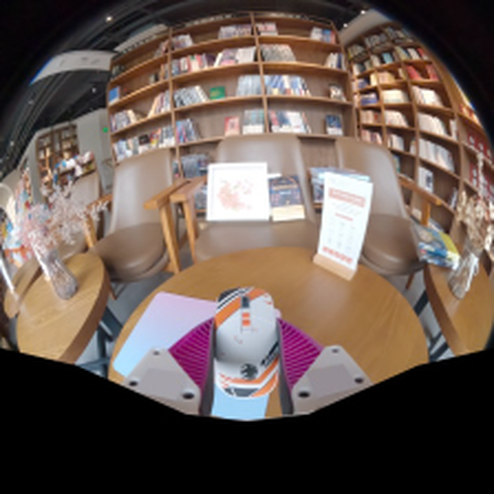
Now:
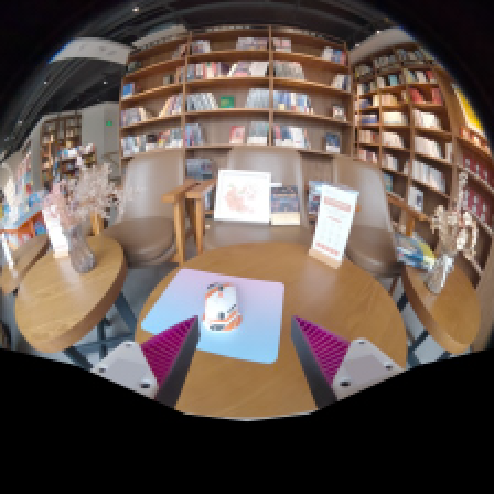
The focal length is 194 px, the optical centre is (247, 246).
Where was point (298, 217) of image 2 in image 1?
[302, 209]
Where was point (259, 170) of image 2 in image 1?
[253, 161]
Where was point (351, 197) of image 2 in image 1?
[363, 188]
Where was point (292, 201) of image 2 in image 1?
[294, 192]
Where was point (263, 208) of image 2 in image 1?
[262, 203]
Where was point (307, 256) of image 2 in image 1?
[313, 265]
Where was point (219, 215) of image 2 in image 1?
[213, 215]
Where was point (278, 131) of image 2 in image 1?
[275, 117]
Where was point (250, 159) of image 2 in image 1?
[243, 150]
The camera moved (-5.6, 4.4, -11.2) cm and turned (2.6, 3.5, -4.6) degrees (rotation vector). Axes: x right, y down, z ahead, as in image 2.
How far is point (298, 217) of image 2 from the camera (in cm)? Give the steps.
Same point in image 1: (302, 209)
Lens distortion: small
Without the rotation = (302, 209) rotated by (-2.6, -3.5, 4.6) degrees = (291, 222)
Parallax in x = 291 − 298 = -7 px, too small to triangulate
Depth by eye ≈ 97.8 cm
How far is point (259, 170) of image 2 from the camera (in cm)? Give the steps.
Same point in image 1: (253, 161)
Lens distortion: too large to triangulate
Depth by eye ≈ 103.9 cm
